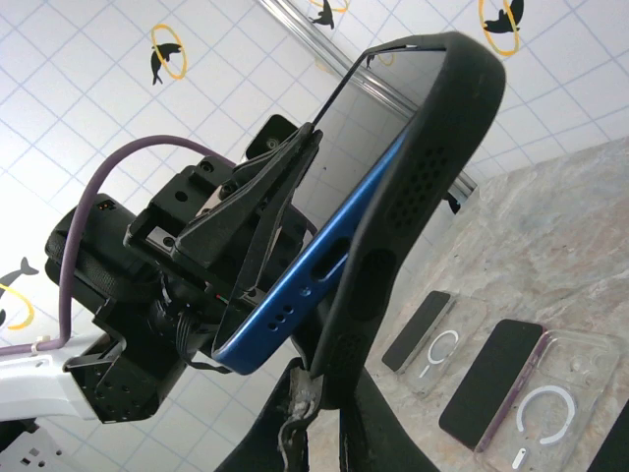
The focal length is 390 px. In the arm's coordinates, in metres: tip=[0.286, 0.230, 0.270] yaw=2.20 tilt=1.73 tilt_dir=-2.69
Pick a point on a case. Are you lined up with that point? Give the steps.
Case: at (437, 138)
Where the gripper would land, going straight down: (326, 377)
Offset right in the picture ~ 0.053 m
Offset up in the picture ~ -0.026 m, after correcting for the viewing angle (in raw pixels, the point is above the landing spot)
Picture right, in the arm's axes = (cos(yaw), sin(yaw)) = (cos(2.20), sin(2.20)) = (-0.589, 0.808)
Picture up, in the arm's axes = (-sin(yaw), cos(yaw)) = (-0.808, -0.589)
Move = offset right * picture right + offset up * picture up = 0.053 * (-0.589, 0.808) + (-0.026) * (-0.808, -0.589) = (-0.010, 0.058) m
Target = tip + move = (0.286, 0.230) + (-0.010, 0.058) = (0.276, 0.288) m
Distance to move = sqrt((-0.010)**2 + 0.058**2) = 0.059 m
Lined up (within 0.02 m)? 0.059 >= 0.02, so no
